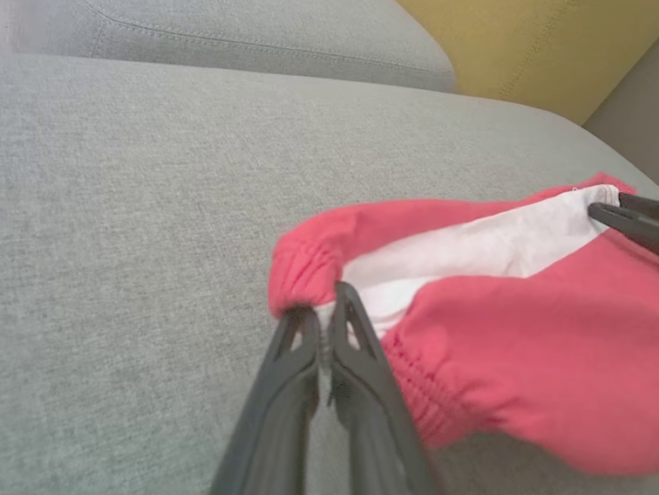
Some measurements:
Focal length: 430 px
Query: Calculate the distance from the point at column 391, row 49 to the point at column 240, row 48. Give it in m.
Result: Approx. 0.241 m.
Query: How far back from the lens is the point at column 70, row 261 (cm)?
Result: Approx. 15.6 cm.
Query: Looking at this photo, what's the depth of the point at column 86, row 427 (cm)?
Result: Approx. 12.2 cm.
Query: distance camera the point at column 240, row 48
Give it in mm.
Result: Approx. 469 mm.
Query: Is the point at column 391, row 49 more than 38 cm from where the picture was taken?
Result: Yes.
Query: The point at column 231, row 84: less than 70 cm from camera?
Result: Yes.
